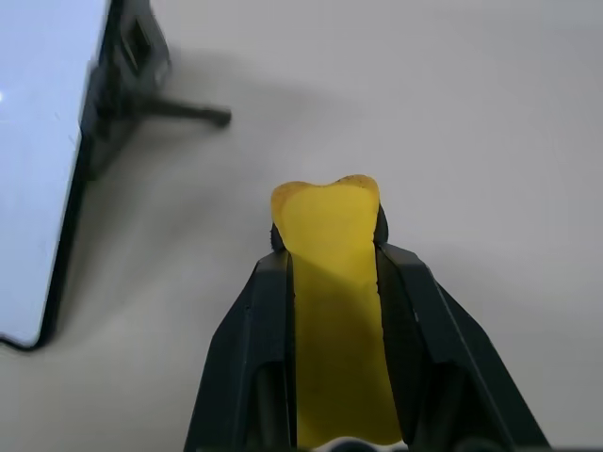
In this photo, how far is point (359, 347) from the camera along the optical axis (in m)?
0.087

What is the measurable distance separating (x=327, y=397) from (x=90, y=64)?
16.2 cm

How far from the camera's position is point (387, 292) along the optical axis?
0.085 m

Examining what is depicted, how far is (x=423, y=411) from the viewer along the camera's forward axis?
6.7cm

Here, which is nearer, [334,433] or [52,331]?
[334,433]

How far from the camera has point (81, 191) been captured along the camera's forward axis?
16.8 cm

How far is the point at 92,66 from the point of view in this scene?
15.7 centimetres

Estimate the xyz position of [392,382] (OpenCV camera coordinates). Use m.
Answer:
(0.021, 0.035, 0.082)

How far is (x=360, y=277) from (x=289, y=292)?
0.073 ft

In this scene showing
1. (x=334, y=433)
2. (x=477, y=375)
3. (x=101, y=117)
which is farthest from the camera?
(x=101, y=117)

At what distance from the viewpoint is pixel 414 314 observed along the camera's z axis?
0.067 m

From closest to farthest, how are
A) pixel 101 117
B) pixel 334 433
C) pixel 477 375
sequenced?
pixel 477 375, pixel 334 433, pixel 101 117

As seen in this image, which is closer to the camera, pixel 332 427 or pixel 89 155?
pixel 332 427

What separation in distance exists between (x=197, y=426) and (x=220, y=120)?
216 mm

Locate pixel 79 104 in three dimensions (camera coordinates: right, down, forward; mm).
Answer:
(-96, -53, 162)

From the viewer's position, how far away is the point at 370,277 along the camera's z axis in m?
0.092

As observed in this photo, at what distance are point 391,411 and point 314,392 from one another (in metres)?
0.018

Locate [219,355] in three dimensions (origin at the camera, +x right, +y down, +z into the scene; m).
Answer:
(-0.014, 0.023, 0.065)

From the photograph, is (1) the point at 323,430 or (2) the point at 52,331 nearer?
(1) the point at 323,430

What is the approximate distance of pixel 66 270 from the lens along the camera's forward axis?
0.182m

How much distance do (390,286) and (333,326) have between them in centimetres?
1.7

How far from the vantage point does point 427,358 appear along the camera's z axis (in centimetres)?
6.2
